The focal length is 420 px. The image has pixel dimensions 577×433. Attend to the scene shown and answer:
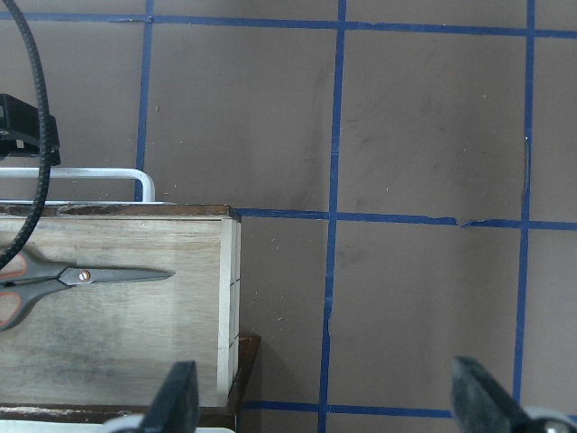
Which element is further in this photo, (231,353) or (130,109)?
(130,109)

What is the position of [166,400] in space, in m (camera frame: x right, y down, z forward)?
(-0.035, 0.052, 0.119)

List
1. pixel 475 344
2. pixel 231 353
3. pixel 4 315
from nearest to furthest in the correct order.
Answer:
1. pixel 231 353
2. pixel 4 315
3. pixel 475 344

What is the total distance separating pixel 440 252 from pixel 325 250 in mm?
142

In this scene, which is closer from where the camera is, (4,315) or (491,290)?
(4,315)

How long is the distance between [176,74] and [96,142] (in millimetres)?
132

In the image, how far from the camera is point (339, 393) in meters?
0.518

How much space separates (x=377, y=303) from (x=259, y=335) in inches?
5.96

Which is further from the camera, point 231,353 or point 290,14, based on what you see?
point 290,14

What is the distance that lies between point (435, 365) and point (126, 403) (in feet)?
1.168

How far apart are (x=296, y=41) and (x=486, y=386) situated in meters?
0.485

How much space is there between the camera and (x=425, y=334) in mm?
517

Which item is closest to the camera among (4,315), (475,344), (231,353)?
(231,353)

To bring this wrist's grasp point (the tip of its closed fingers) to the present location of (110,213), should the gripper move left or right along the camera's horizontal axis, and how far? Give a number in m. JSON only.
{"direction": "left", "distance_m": 0.156}

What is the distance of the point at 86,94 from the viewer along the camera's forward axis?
52.7 cm

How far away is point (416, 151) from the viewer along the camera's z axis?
0.519m

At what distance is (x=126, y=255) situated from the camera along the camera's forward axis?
400 millimetres

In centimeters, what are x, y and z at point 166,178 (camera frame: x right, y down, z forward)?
(-15.5, -5.0, 52.4)

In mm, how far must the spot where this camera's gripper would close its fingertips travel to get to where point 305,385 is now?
388

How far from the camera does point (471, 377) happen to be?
0.129m

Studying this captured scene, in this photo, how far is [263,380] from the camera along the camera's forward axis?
51.9cm

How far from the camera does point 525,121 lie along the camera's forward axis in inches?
20.35

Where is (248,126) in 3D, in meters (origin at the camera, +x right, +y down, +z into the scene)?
(-0.052, -0.114, 0.523)

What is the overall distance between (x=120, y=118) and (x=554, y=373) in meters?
0.626

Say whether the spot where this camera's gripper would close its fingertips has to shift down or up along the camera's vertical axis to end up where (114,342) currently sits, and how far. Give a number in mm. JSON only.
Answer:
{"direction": "down", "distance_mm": 60}

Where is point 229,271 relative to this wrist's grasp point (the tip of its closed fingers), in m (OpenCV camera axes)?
(-0.063, -0.012, 0.192)

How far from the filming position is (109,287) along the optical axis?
1.306ft
